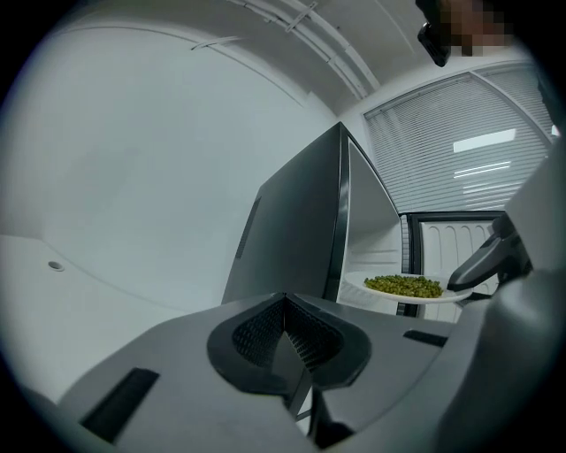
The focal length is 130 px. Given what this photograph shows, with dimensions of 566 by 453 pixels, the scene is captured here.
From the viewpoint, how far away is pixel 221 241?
1.351ft

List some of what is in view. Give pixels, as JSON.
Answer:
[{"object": "held plate", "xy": [407, 287]}]

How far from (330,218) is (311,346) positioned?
0.392ft

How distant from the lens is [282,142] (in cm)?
64.9

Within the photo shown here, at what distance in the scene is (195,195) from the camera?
387 mm

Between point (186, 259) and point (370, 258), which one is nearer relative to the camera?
point (186, 259)

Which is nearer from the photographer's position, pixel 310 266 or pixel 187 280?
pixel 310 266

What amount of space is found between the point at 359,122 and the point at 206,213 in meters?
1.37

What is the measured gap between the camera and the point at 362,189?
0.991ft

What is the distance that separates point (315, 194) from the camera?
181 mm

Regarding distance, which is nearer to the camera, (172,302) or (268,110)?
(172,302)

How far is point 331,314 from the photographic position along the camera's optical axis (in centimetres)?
6.6

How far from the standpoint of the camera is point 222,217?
0.43 metres

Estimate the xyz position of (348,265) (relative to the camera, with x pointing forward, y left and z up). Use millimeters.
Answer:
(478, -257, -156)

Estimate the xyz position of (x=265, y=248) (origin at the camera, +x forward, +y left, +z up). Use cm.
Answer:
(24.3, 3.2, -4.1)

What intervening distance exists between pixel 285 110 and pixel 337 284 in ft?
3.35

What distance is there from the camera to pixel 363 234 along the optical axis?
47.2cm

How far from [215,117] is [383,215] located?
0.77m
